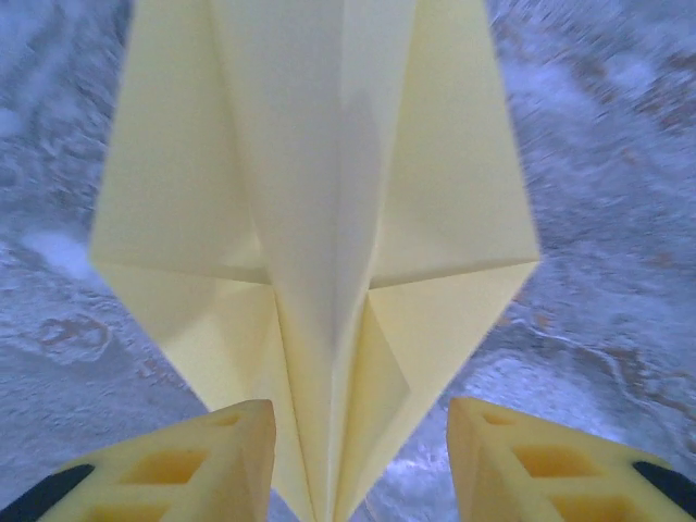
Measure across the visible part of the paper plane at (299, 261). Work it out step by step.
True span ≈ 11.4 cm
Edge pixels: (94, 261), (537, 261)
Span in the image = 537 - 94 = 443 px
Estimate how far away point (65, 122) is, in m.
0.12
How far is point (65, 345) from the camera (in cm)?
13.7
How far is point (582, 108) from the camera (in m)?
0.14
